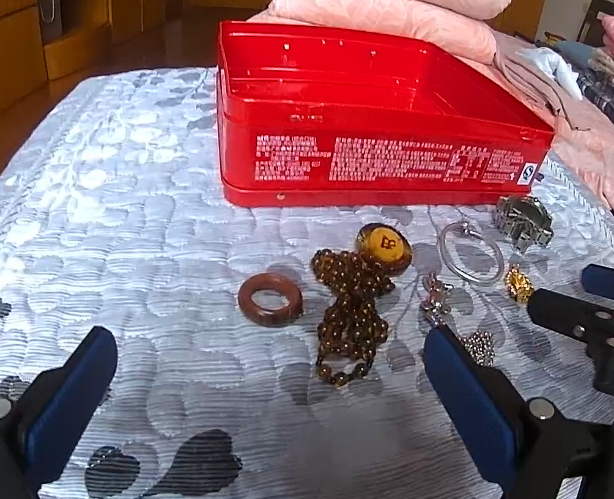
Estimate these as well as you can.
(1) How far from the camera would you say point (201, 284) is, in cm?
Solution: 18 centimetres
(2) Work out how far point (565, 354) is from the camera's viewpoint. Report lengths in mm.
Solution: 175 millimetres
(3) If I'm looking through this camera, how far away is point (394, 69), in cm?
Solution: 40 centimetres
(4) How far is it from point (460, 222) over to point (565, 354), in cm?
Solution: 12 centimetres
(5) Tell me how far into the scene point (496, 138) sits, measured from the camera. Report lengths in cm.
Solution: 22 centimetres
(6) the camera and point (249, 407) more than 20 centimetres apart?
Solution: no
